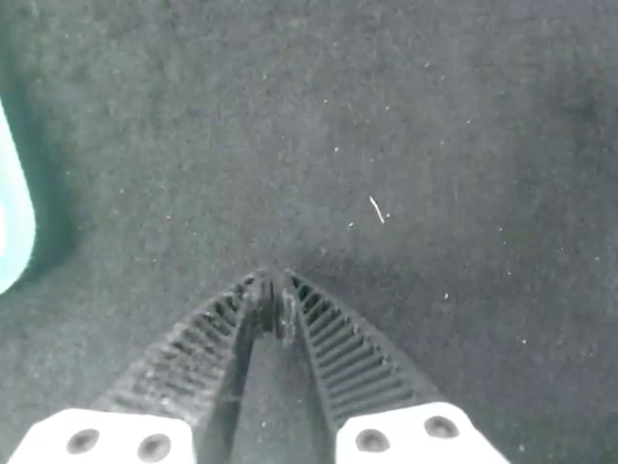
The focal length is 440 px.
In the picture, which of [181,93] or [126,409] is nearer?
[126,409]

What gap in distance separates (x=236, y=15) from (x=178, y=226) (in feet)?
0.240

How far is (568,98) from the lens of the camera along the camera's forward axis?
5.73 inches

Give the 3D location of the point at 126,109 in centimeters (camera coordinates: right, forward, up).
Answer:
(-5.8, 14.5, 3.8)

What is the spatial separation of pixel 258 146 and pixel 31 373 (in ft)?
0.328

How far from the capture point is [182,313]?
0.454 feet

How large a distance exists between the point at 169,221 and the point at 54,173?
0.041 metres

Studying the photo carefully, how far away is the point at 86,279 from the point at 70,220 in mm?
20

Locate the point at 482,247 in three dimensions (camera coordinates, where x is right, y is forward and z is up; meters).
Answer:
(0.057, 0.141, -0.007)

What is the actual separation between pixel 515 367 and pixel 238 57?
0.437ft

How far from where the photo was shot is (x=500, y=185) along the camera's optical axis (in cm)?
14.3

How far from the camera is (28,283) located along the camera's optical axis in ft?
0.457

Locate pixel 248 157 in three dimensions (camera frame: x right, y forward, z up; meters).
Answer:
(-0.018, 0.143, 0.022)

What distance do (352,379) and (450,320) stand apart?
61mm

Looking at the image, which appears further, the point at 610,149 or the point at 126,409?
the point at 610,149

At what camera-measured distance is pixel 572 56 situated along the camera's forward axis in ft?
0.482

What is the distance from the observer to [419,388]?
0.284ft

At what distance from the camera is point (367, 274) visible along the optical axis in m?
0.140

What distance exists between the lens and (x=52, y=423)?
75 millimetres

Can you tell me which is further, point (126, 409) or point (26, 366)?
point (26, 366)

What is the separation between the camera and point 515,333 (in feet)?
0.454
